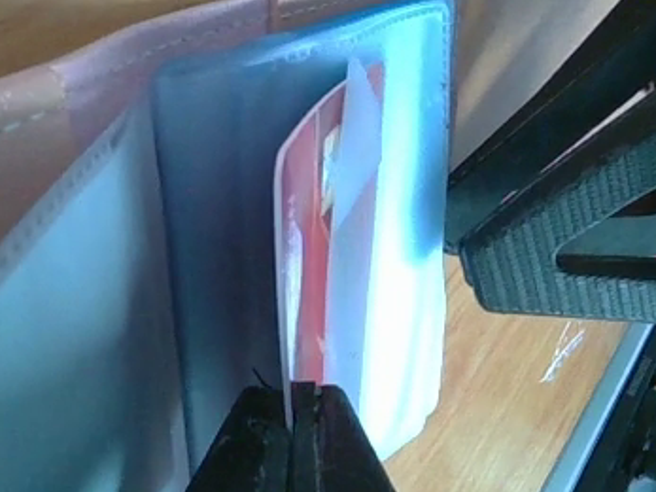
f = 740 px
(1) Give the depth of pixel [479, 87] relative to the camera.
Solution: Approximately 171 millimeters.
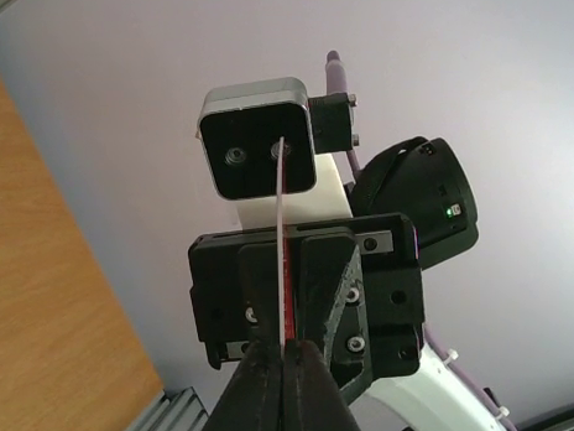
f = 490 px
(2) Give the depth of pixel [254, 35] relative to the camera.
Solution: Approximately 729 millimeters.
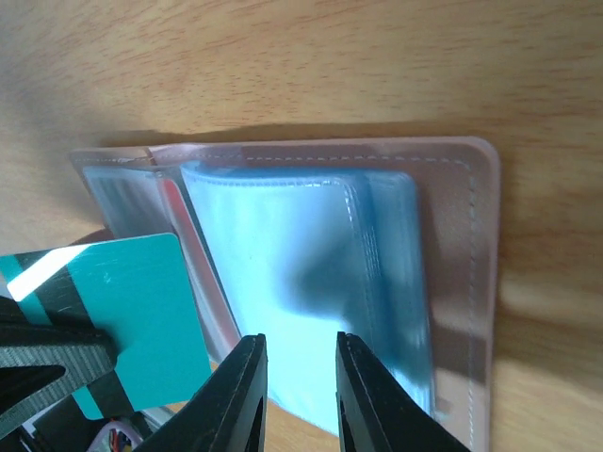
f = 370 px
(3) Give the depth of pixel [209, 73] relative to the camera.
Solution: Approximately 94 millimeters.
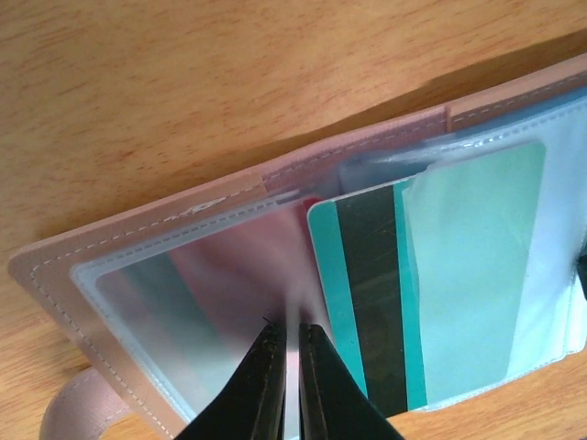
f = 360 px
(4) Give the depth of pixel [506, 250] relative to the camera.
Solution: Approximately 93 millimeters.
